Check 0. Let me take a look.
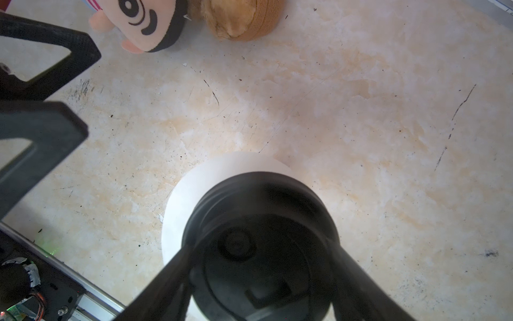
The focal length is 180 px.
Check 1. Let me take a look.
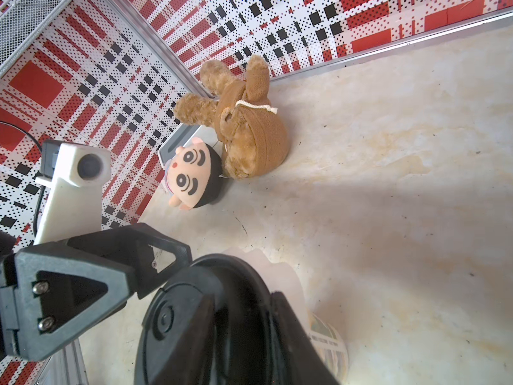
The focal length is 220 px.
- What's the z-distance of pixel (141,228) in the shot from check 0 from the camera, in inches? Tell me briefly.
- Somewhere near 12.2 inches.
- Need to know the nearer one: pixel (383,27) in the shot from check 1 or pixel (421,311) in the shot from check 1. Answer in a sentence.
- Pretty sure it's pixel (421,311) in the shot from check 1.
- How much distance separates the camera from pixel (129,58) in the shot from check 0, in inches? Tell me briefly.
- 12.3 inches.
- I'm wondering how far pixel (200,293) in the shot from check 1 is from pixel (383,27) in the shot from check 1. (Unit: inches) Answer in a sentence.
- It comes to 20.4 inches.
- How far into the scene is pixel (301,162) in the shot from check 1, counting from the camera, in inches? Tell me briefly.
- Depth: 14.5 inches.
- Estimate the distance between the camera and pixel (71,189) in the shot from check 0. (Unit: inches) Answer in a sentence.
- It's 12.4 inches away.
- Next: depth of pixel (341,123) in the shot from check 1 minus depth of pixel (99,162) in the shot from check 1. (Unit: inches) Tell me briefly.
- 7.2 inches, approximately.
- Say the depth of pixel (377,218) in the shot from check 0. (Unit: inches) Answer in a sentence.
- The depth is 11.7 inches.
